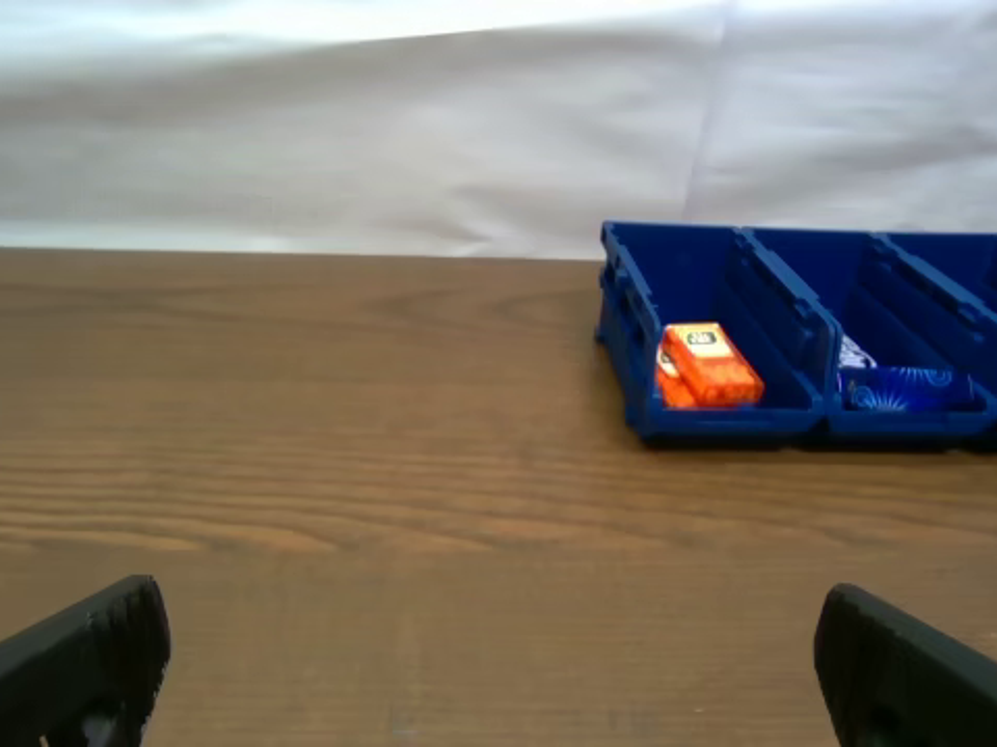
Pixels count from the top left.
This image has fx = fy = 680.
How long would the orange candy be if I held it up to a ruler?
A: 60 millimetres
B: 34 millimetres
-> A
What's the range from the camera to the orange candy?
A: 227 millimetres
B: 383 millimetres
C: 648 millimetres
D: 134 millimetres
-> B
Find the real distance, not the image one, between the tray at (628, 312) and the orange candy at (707, 364).
A: 28 millimetres
B: 238 millimetres
C: 57 millimetres
D: 116 millimetres
-> C
